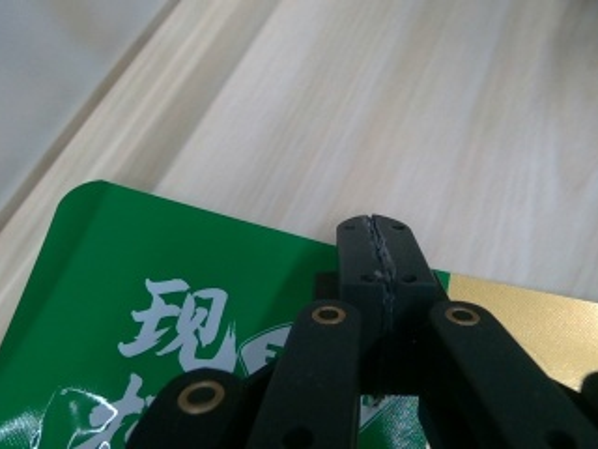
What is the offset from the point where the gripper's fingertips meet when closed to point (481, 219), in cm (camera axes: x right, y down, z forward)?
(3.5, -0.9, 0.6)

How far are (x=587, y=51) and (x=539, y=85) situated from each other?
2.6 cm

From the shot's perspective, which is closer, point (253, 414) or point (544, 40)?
point (253, 414)

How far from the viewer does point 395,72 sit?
0.443 feet

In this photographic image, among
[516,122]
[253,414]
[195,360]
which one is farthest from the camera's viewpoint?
[516,122]

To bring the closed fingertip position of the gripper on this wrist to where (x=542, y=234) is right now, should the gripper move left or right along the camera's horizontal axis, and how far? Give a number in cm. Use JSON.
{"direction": "right", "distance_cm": 5.4}

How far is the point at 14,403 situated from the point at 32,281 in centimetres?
3.0

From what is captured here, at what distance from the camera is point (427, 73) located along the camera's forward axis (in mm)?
135

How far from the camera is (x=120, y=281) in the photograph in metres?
0.11

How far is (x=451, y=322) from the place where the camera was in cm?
6.7

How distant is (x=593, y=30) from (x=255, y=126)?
12.9cm

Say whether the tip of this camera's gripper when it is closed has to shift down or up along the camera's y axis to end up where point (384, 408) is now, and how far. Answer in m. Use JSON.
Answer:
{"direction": "down", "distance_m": 0.032}

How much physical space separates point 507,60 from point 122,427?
0.16 metres

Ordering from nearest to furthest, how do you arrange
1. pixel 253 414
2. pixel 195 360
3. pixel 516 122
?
pixel 253 414
pixel 195 360
pixel 516 122

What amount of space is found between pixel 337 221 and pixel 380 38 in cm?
7.0

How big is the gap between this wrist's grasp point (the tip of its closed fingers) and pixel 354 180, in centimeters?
2.4

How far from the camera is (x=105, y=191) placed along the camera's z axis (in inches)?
4.81

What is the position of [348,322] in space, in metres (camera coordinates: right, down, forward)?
(0.009, 0.017, 0.069)

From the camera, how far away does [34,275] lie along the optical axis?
116mm

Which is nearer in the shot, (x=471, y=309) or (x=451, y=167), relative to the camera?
(x=471, y=309)

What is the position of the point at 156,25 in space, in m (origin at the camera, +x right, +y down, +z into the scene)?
(-0.048, -0.068, 0.142)

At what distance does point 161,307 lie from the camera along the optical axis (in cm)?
11.2

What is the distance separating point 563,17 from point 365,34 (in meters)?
0.08

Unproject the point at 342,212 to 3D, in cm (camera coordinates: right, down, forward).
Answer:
(1.3, -0.4, 12.0)

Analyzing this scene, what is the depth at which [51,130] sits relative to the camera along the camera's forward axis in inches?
5.07

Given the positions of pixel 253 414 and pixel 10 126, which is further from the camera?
pixel 10 126

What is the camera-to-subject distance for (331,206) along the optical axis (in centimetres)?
12.0
